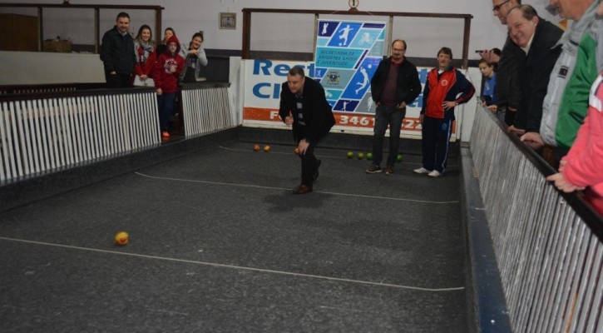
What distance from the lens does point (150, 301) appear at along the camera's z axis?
365 cm

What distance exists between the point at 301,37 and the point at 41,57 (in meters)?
6.48

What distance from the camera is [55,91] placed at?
6.54 m

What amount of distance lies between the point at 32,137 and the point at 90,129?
100cm

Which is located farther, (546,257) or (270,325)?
(270,325)

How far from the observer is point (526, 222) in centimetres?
328

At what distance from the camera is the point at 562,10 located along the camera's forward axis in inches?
124

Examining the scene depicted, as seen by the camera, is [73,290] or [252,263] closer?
[73,290]

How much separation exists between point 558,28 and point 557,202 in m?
2.29

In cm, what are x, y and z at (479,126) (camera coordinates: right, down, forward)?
(264, -60, 876)

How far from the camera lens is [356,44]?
10883 mm

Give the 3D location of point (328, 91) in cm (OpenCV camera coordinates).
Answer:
(50, -143, 1119)

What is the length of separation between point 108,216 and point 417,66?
7114 mm

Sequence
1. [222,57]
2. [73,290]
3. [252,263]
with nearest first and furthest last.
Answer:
[73,290] < [252,263] < [222,57]

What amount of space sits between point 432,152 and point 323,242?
13.7 feet

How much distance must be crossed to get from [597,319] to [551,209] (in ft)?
3.03

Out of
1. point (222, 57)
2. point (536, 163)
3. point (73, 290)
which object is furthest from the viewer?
point (222, 57)

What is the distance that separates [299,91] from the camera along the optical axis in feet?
22.7

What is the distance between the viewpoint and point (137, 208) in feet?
19.7

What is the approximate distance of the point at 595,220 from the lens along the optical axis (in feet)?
6.35

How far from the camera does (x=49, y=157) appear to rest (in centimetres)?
644

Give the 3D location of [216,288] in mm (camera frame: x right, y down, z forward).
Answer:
(-563, 808, 3916)
